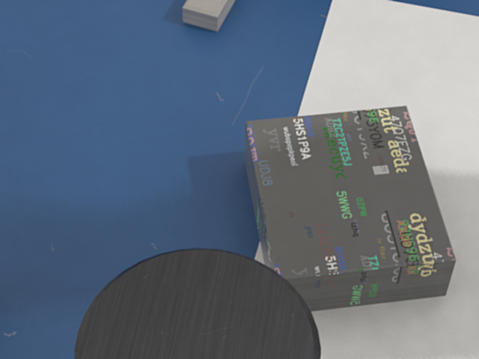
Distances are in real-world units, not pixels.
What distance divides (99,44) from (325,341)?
19.8 cm

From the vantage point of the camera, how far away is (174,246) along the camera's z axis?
0.472 meters

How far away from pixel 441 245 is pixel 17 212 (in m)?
0.183

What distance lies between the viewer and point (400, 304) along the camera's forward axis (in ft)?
1.492

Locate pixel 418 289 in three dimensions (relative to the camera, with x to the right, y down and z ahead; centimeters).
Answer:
(7.3, 4.5, 44.9)

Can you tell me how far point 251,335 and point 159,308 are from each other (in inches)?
1.03

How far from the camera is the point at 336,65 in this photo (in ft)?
1.773

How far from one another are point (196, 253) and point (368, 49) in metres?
0.261

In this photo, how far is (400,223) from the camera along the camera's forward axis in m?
0.446

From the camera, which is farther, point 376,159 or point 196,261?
point 376,159

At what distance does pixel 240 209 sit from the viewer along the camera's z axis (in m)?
0.485

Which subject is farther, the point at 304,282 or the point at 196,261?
the point at 304,282

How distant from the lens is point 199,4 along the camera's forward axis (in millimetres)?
549

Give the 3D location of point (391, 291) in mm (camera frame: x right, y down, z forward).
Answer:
(62, 45, 448)

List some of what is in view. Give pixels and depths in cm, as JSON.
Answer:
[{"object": "box", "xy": [348, 208], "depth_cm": 45.1}]

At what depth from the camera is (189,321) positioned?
29.9cm

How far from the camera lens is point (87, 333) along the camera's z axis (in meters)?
0.296

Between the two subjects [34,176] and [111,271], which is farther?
[34,176]
